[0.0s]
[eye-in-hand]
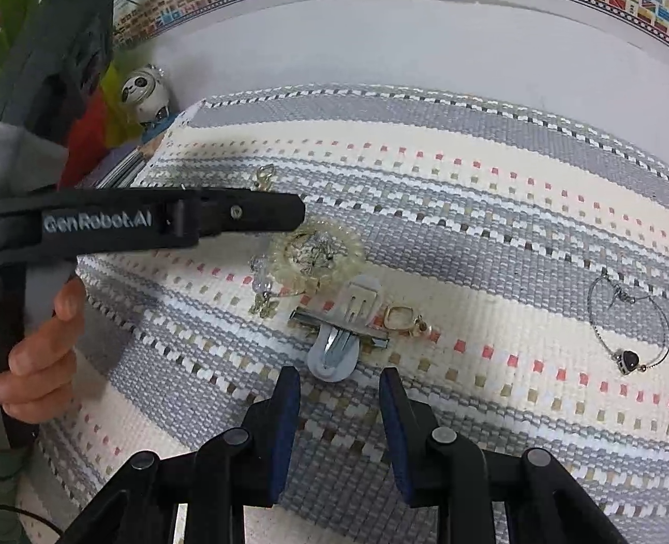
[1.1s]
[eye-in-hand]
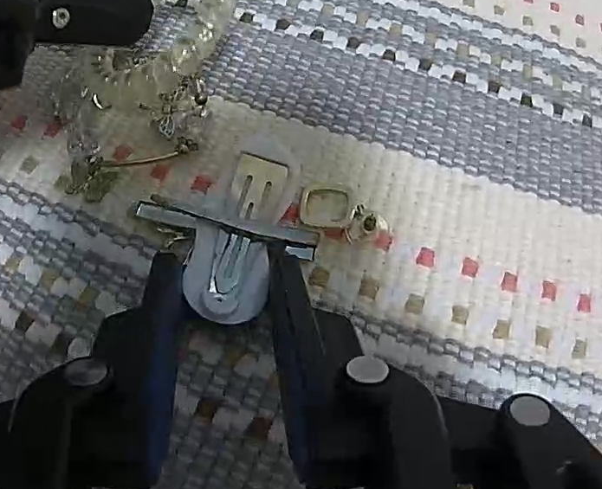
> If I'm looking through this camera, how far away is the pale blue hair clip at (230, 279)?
Looks like 0.129 meters.
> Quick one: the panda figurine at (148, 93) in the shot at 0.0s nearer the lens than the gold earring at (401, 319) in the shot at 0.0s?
No.
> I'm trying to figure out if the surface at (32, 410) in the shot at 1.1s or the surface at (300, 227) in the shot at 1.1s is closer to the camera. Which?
The closer one is the surface at (32, 410) in the shot at 1.1s.
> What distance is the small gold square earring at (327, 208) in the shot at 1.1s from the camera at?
Its depth is about 0.146 meters.
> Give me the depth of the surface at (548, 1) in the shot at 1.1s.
Looks like 0.188 meters.
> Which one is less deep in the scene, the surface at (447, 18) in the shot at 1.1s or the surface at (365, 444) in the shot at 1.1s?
It looks like the surface at (365, 444) in the shot at 1.1s is nearer.
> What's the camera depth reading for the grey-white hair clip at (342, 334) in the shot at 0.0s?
Its depth is about 0.137 meters.
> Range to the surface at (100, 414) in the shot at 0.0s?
I'd estimate 0.141 meters.
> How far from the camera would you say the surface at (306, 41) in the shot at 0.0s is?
I'd say 0.251 meters.
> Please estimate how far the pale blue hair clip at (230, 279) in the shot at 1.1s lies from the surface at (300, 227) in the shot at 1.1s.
About 0.025 meters.
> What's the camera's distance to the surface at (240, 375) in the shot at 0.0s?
Around 0.141 meters.
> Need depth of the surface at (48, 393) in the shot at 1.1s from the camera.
It's about 0.073 meters away.
